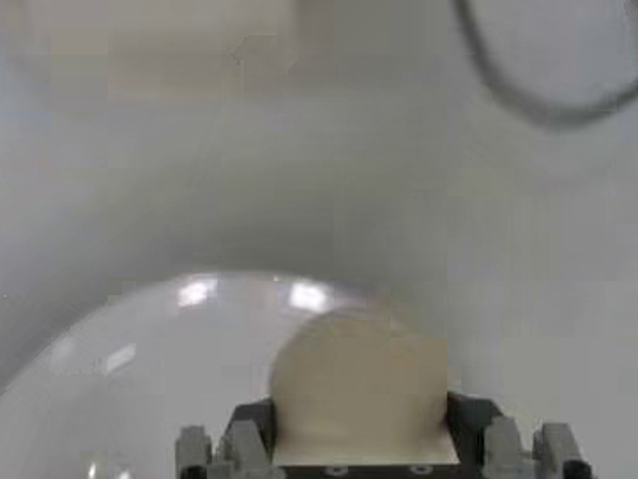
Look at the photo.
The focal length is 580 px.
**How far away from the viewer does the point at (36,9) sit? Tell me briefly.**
The point at (36,9) has a depth from the camera of 17.1 centimetres.

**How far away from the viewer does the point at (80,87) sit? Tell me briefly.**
The point at (80,87) has a depth from the camera of 36.4 centimetres.

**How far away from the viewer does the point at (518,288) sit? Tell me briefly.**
The point at (518,288) has a depth from the camera of 40.0 centimetres.

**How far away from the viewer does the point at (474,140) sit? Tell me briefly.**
The point at (474,140) has a depth from the camera of 40.5 centimetres.

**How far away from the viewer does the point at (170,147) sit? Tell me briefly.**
The point at (170,147) has a depth from the camera of 37.0 centimetres.

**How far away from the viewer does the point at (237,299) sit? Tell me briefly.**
The point at (237,299) has a depth from the camera of 34.7 centimetres.

